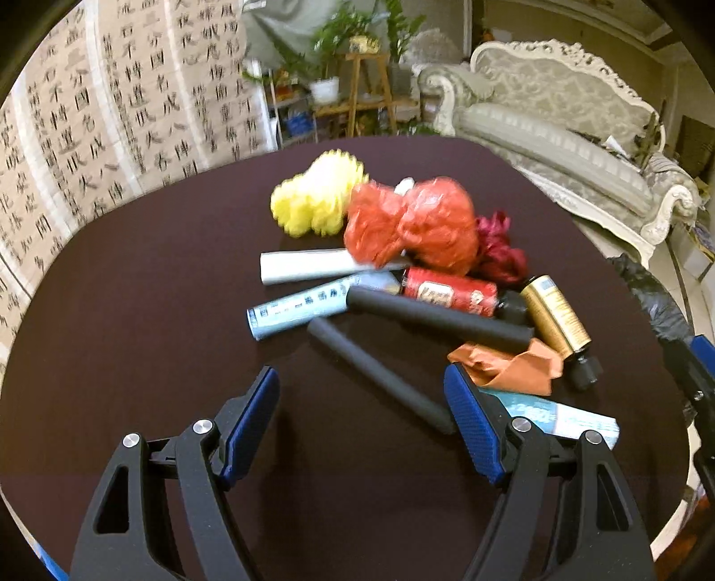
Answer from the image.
**Question:** Where along the depth axis is the dark round table near (134, 339), counting from the camera?
A. 0.144 meters B. 0.065 meters C. 0.043 meters D. 0.096 meters
**Answer:** A

**Question:** What distance is the red can near (449, 290) from the camera at?
A. 0.131 meters B. 0.040 meters C. 0.073 meters D. 0.022 meters
**Answer:** A

**Question:** Length of the straight line joining the dark red wrapper near (498, 252) and the red plastic bag near (416, 223)?
A. 0.190 meters B. 0.371 meters C. 0.050 meters D. 0.098 meters
**Answer:** C

**Question:** What's the depth to the red plastic bag near (416, 223)?
A. 0.264 meters B. 0.136 meters C. 0.070 meters D. 0.036 meters
**Answer:** B

**Question:** Does the camera see the spot at pixel (366, 148) from a shorter distance than the spot at pixel (431, 230)?
A. Yes B. No
**Answer:** B

**Question:** How far does the dark round table near (134, 339) sit from the spot at pixel (431, 230)?
A. 0.663 meters B. 0.207 meters C. 0.370 meters
**Answer:** B

**Question:** How far off is the dark red wrapper near (498, 252) from whoever took this picture?
A. 0.137 meters B. 0.082 meters
**Answer:** A

**Question:** Give me the depth of the spot at pixel (325, 505).
A. 0.046 meters B. 0.091 meters
**Answer:** B

